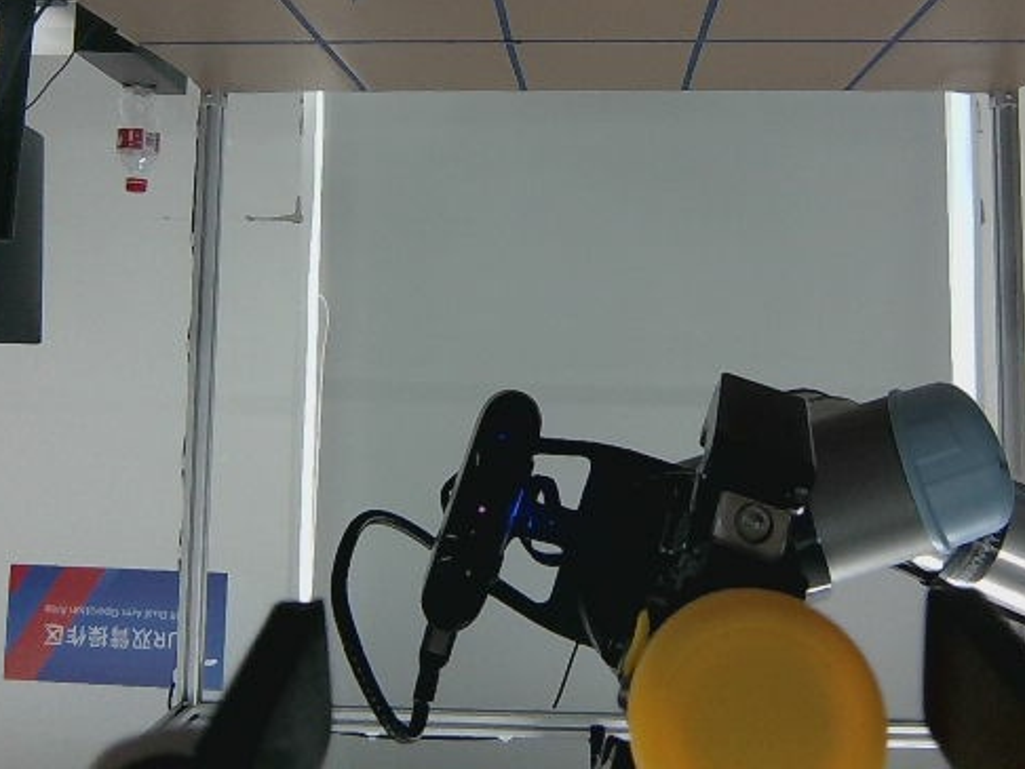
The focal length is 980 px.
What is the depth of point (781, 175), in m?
2.530
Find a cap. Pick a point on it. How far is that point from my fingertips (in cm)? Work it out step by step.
Where the fingertips would meet: at (620, 616), depth ≈ 16.0 cm
Cap: at (756, 679), depth ≈ 18.2 cm
Forward = object depth - fingertip depth = 18.2 - 16.0 = 2.2 cm
Right of the fingertips ≈ 2.7 cm
Down from the fingertips ≈ 2.0 cm
Total distance = √(forward² + right² + down²) = √(2.2² + 2.7² + 2.0²) = 4.0 cm
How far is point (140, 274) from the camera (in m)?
2.613
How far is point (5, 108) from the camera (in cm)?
119.8
